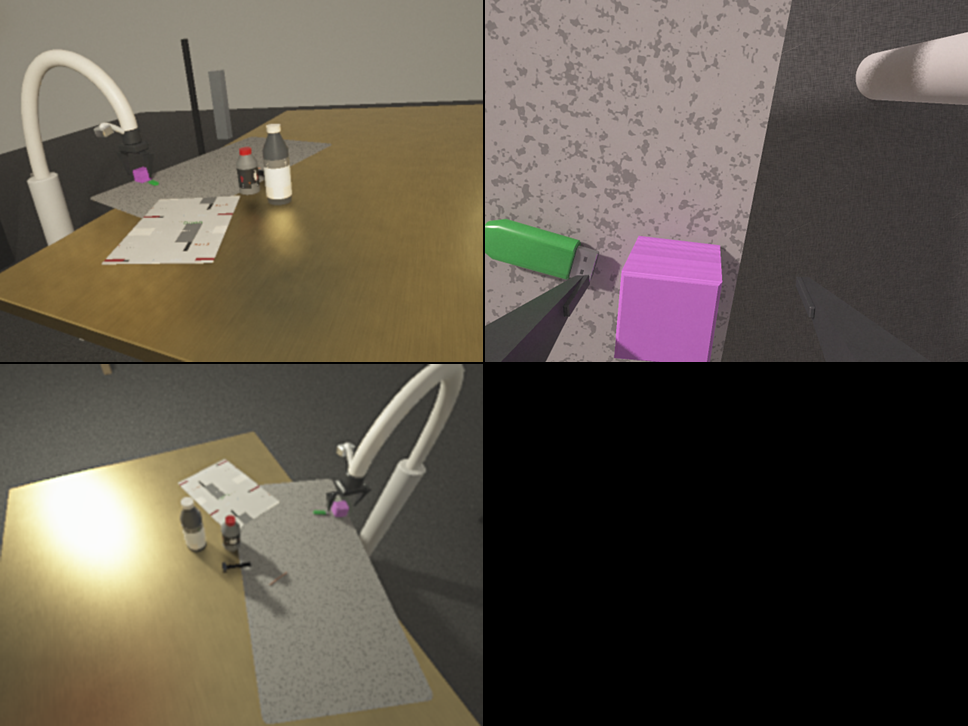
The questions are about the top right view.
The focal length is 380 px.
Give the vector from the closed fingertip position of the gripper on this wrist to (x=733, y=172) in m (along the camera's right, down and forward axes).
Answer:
(0.016, -0.045, 0.003)

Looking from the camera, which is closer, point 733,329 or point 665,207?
point 665,207

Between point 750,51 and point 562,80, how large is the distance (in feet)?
0.247

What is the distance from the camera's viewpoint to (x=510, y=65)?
14.9 centimetres

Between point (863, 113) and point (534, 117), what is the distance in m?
0.717

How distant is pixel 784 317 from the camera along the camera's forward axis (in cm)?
86.7

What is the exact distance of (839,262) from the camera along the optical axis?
841 millimetres

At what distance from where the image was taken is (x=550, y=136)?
0.511 ft

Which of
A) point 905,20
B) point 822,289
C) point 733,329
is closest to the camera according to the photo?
point 822,289

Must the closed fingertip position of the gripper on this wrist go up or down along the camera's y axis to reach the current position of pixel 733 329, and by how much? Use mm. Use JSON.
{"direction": "down", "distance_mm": 296}

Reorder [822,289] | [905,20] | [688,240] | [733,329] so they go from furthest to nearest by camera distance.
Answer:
[733,329]
[905,20]
[688,240]
[822,289]

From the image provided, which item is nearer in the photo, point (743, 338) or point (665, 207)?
point (665, 207)

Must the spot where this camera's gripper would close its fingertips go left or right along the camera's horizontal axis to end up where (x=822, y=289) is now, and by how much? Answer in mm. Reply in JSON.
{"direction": "right", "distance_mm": 51}

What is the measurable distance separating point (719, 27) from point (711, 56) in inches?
0.44

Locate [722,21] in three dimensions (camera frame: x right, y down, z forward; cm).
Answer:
(-0.1, -6.2, 14.8)

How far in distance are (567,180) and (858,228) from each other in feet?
2.486

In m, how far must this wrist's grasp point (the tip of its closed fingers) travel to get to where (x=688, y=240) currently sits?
0.018

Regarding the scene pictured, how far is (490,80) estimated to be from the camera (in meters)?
0.150

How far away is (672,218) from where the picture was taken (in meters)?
0.166

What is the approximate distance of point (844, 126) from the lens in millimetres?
772

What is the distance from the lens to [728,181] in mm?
163

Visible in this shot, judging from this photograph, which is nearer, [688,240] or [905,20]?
[688,240]

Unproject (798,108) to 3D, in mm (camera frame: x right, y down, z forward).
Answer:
(142, -144, 760)

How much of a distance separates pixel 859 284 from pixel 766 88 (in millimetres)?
803

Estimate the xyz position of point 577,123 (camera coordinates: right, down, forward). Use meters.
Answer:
(-0.061, -0.023, 0.155)

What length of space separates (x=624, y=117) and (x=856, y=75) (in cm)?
68.8

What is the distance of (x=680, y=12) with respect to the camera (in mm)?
147
